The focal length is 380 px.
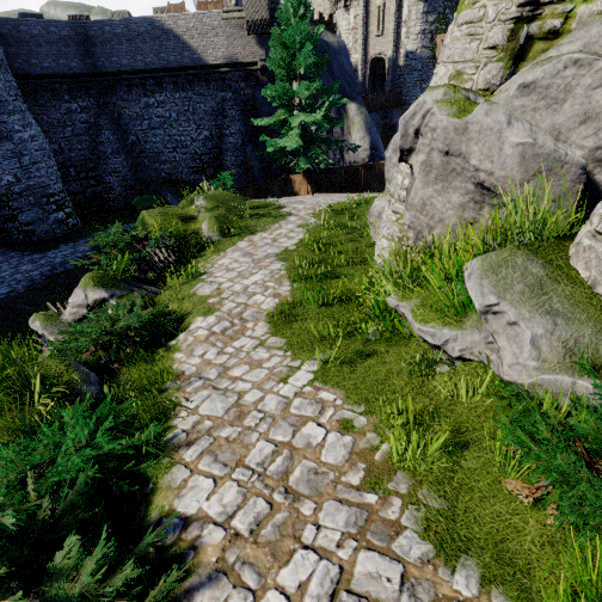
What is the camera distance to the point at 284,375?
17.6 feet

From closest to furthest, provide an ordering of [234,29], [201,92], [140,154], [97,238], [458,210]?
[458,210] → [97,238] → [234,29] → [201,92] → [140,154]

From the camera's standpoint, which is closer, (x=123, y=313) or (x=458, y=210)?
(x=458, y=210)

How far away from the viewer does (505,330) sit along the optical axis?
399 cm

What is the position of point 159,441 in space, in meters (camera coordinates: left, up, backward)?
(1.70, -1.68, -4.49)

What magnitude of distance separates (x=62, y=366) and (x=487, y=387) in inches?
230

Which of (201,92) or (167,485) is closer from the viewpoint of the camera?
(167,485)

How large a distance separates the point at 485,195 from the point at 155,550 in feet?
19.1

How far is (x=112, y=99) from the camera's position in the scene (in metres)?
24.2

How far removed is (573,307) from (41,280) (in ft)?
58.8

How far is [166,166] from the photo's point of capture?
26.1 metres

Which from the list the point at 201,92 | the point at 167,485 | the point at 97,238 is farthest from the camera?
the point at 201,92

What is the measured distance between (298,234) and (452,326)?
7.54m

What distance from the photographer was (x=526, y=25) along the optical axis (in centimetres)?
602

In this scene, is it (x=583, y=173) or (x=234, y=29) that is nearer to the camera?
(x=583, y=173)

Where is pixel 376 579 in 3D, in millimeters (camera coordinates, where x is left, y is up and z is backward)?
(-550, -2043, -2795)

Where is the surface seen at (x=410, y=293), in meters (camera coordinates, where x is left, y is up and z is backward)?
(-1.56, 0.11, -5.55)

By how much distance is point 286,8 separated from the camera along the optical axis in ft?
57.3

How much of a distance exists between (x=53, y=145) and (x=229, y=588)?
90.6 ft

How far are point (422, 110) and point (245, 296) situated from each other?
456cm

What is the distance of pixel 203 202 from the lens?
1412 centimetres

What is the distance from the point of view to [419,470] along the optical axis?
381cm

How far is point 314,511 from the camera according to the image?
11.3ft
